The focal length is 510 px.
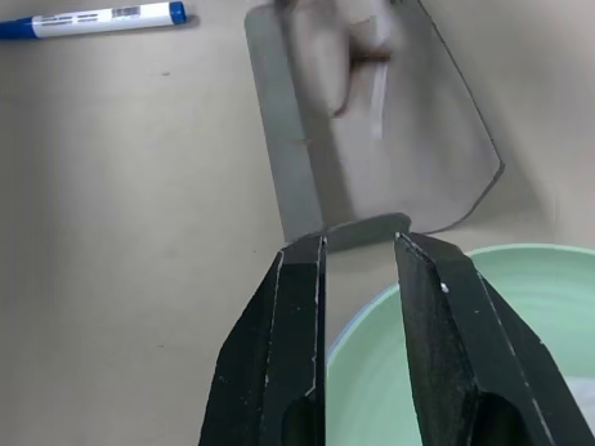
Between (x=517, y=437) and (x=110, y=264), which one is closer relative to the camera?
(x=517, y=437)

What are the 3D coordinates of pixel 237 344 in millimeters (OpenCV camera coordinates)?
(-8, 16, 68)

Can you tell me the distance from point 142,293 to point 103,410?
0.147ft

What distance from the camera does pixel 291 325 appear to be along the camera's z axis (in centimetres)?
6.7

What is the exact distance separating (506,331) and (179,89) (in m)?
0.217

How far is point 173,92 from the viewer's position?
0.247 m

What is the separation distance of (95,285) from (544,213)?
0.189 m

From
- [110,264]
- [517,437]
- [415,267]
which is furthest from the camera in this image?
[110,264]

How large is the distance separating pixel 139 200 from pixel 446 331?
0.588 feet

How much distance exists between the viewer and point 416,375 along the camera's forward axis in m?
0.089

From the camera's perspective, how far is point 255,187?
0.218 m

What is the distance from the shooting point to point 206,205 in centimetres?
21.8

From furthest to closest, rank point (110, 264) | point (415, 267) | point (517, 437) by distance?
point (110, 264) → point (415, 267) → point (517, 437)

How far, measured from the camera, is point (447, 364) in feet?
0.227

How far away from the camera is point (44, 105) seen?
249 millimetres

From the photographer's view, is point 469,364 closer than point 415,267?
Yes

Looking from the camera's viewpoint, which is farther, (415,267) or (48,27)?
(48,27)

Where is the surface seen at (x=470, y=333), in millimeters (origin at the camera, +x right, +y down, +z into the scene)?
(22, 14, 64)

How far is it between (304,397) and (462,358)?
0.068ft

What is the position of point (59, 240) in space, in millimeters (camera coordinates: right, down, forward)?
(-102, 8, 217)

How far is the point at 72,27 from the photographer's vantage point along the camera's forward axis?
0.823ft

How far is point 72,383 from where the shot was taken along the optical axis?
0.188 meters

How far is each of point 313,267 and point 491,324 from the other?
0.026 meters
